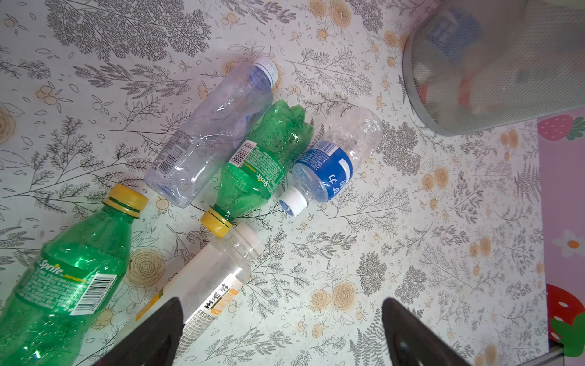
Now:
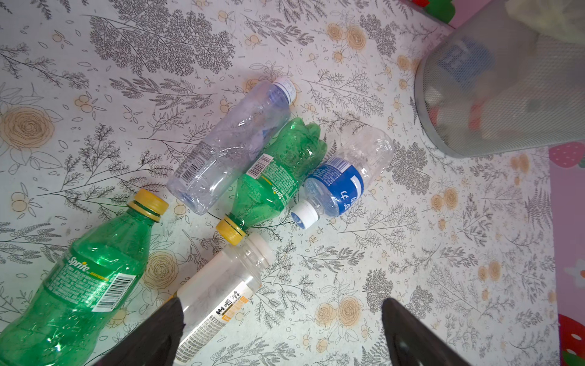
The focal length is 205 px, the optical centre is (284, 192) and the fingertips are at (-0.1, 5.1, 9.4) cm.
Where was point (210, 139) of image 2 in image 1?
[188, 127]
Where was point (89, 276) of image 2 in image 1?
[64, 278]
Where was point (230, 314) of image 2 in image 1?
[220, 307]
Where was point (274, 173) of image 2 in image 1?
[258, 159]
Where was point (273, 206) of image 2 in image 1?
[259, 194]
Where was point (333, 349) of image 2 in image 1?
[329, 334]
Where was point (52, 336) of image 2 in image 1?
[30, 343]
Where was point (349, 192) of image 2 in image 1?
[337, 176]
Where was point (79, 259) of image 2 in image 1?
[51, 261]
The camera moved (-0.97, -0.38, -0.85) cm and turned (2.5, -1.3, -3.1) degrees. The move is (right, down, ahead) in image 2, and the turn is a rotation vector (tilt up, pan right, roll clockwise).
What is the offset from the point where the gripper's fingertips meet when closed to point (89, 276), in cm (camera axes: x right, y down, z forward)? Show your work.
Same point in image 1: (64, 278)
Lens distortion: small
Without the rotation = (64, 278) rotated by (-2.5, 1.3, 3.1) degrees = (65, 275)
Shift in x = 65 − 89 = -24 px
Pixels from centre = 65 − 284 = -219 px
Depth = (focal length × move right − pixels from centre × move ahead) / shift = (205 × (-0.97) − (-219) × (-0.85)) / (-24) = (-198.85 − 186.15) / (-24) = -385 / (-24) = 16.0 cm
Right of the camera ≈ -15.2 cm
Down from the camera ≈ 6.1 cm
From the fingertips = (right, down, depth) − fingertips = (-15.2, 6.1, 16.0) − (-0.1, 5.1, 9.4) = (-15.1, 1.0, 6.6) cm
Between the fingers? no
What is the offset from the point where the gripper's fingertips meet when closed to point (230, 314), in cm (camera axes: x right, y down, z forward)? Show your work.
Same point in image 1: (220, 307)
Lens distortion: small
Without the rotation = (220, 307) rotated by (-2.5, 1.3, 3.1) degrees = (217, 315)
Shift in x = 217 − 230 = -13 px
Pixels from centre = 217 − 284 = -67 px
Depth = (focal length × move right − pixels from centre × move ahead) / shift = (205 × (-0.97) − (-67) × (-0.85)) / (-13) = (-198.85 − 56.95) / (-13) = -255.8 / (-13) = 19.7 cm
Right of the camera ≈ -5.1 cm
Down from the camera ≈ 10.9 cm
From the fingertips = (right, down, depth) − fingertips = (-5.1, 10.9, 19.7) − (-0.1, 5.1, 9.4) = (-5.0, 5.8, 10.3) cm
Between the fingers? no
